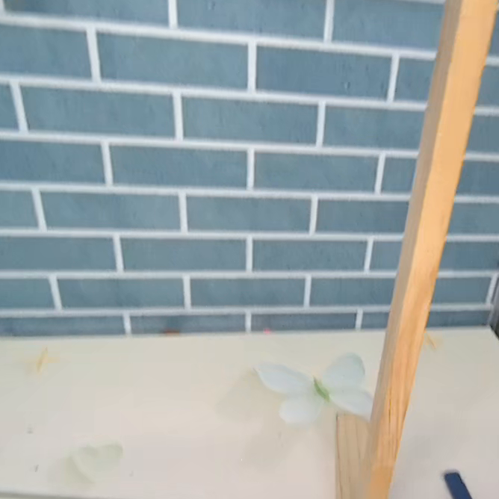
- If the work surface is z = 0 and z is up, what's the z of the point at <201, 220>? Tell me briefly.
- It's 103 mm up.
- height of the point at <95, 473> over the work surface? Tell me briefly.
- It's 0 mm up.
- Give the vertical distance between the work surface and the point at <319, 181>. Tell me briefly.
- Its height is 144 mm.
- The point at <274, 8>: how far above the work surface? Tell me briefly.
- Its height is 277 mm.
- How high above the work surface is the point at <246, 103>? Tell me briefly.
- It's 207 mm up.
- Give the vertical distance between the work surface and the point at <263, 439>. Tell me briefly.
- It's 0 mm up.
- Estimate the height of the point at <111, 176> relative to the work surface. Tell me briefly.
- It's 141 mm up.
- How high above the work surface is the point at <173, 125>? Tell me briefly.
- It's 185 mm up.
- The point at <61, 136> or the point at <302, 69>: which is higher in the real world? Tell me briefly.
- The point at <302, 69> is higher.
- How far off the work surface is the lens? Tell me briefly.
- It's 292 mm up.
